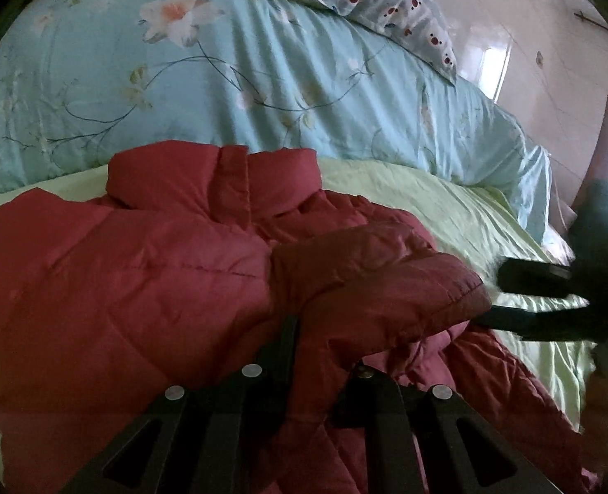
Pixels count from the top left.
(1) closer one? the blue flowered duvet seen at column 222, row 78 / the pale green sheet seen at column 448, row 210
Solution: the blue flowered duvet
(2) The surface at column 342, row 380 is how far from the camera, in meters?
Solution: approx. 0.078 meters
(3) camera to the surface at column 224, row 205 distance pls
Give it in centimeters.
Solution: approx. 22.4 centimeters
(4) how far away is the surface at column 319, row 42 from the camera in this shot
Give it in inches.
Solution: approx. 10.7 inches
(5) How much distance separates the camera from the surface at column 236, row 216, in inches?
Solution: approx. 8.8 inches
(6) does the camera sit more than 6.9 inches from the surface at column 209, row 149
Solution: yes
